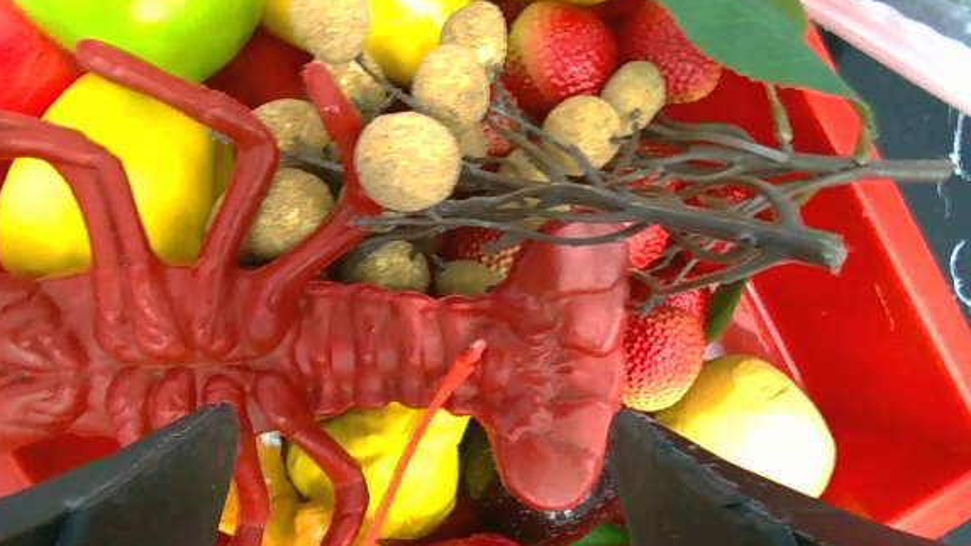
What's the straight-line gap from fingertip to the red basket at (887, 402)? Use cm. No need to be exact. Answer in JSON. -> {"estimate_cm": 20}
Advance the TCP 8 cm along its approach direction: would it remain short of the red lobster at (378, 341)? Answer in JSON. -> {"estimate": false}
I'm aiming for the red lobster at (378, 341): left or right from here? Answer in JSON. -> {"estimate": "left"}
